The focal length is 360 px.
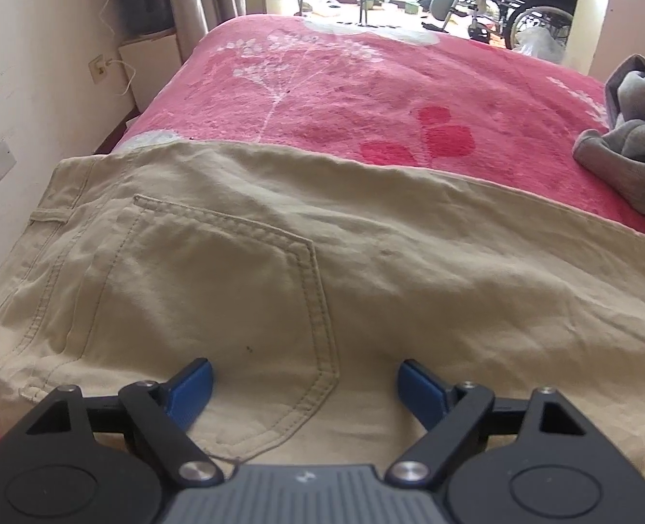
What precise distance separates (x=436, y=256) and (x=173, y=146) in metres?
0.174

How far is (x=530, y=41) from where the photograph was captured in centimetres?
135.8

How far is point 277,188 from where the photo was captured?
20.3cm

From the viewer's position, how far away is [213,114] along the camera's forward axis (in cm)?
29.9

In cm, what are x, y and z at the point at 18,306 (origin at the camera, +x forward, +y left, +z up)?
(15.3, 17.6, -2.3)

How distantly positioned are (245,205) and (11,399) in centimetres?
16.0

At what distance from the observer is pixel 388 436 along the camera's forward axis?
13.3 centimetres

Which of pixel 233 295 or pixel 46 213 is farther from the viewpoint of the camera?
pixel 46 213

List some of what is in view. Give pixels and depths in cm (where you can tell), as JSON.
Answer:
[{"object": "wheelchair", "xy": [528, 5]}, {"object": "crumpled grey garment", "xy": [639, 145]}, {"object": "red blanket", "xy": [374, 82], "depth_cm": 32.8}, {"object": "back pocket", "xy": [224, 300], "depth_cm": 15.8}, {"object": "waistband", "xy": [45, 222], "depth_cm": 19.5}, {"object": "khaki trousers", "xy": [349, 261], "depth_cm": 16.3}]

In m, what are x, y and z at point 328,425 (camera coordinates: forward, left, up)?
(0.136, -0.003, -0.066)

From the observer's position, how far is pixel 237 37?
418 millimetres

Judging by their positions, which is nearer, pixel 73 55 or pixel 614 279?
pixel 614 279

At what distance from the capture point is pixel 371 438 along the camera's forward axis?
133mm

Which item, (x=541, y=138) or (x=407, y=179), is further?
(x=541, y=138)

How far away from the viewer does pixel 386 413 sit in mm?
139

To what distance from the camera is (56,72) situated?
761mm

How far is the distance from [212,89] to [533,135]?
327mm

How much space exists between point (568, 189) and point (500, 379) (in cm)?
20.5
